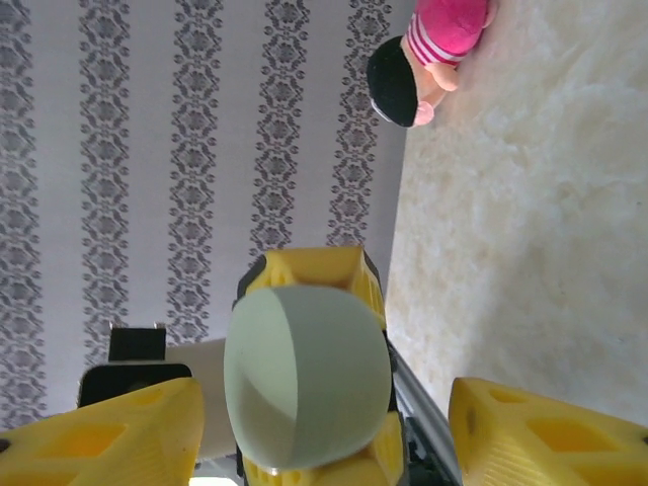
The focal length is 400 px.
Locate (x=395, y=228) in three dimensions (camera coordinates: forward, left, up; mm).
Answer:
(664, -118, 32)

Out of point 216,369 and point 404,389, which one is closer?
point 216,369

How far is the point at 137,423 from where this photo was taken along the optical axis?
6.9 cm

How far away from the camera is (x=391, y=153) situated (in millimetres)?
694

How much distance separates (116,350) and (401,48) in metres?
0.45

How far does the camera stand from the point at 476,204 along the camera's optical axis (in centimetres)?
41.7

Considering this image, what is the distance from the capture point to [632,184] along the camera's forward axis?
0.788 ft

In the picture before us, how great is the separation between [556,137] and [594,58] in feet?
0.19

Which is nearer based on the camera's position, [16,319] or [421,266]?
[421,266]

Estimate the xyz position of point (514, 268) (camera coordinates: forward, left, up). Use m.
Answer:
(0.348, -0.167, -0.019)

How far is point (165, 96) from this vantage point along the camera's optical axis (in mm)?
622

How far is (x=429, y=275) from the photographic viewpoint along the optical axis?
1.700 feet

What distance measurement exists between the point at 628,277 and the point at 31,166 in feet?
2.45

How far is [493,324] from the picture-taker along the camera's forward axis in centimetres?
37.3

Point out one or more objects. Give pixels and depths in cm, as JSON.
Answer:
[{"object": "case", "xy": [304, 380], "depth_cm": 7.6}]

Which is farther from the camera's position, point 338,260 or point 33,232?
point 33,232

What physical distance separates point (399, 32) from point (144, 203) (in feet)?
1.66

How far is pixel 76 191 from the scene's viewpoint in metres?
0.63
